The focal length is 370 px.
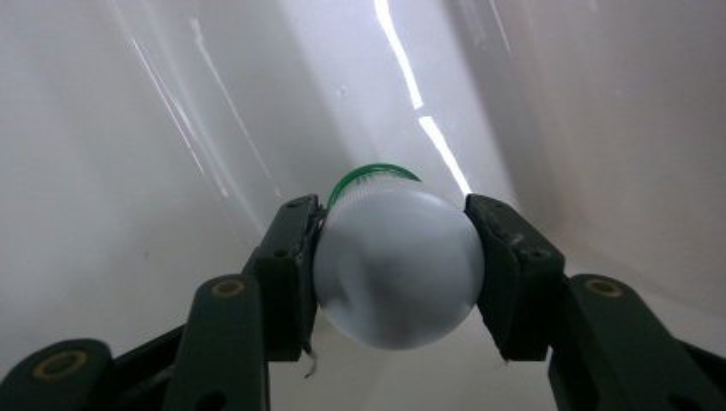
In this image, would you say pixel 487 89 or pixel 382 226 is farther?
pixel 487 89

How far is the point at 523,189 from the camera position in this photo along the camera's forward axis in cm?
17.7

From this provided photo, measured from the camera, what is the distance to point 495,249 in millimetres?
83

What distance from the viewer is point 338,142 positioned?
0.559 ft

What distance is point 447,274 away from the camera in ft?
0.281

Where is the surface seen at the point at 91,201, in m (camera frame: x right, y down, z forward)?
(-0.127, -0.002, 0.174)

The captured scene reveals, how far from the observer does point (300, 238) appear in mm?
81

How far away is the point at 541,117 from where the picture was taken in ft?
0.555

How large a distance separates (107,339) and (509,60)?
0.238m

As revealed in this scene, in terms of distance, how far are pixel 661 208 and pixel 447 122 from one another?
0.379 feet

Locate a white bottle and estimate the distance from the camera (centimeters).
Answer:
[394,271], 8.6 centimeters

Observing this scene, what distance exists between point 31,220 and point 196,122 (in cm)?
9.4

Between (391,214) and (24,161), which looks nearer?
(391,214)

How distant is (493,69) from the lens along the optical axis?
165mm

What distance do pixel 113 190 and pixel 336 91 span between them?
4.48 inches

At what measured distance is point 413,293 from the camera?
8.7cm

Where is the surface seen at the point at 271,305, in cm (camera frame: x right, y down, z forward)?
(-1.8, 2.0, 7.5)
